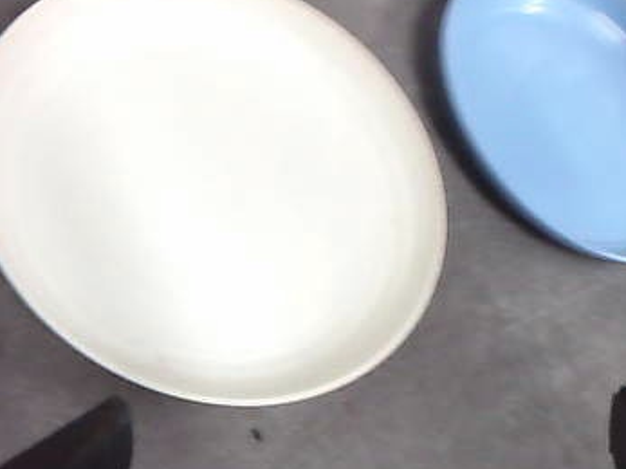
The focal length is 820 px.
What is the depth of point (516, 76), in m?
0.484
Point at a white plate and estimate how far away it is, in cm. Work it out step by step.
Location: (202, 177)
Edges: (4, 34), (404, 334)
Size in pixels = √((404 - 4)² + (334 - 34)²) = 500 px
True size ≈ 20.1 cm
Depth = focal length · true size / size in pixels = 820 · 20.1 / 500 = 33.0 cm
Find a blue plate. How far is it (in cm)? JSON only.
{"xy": [583, 109], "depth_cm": 50.1}
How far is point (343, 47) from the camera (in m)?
0.409
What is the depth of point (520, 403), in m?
0.393
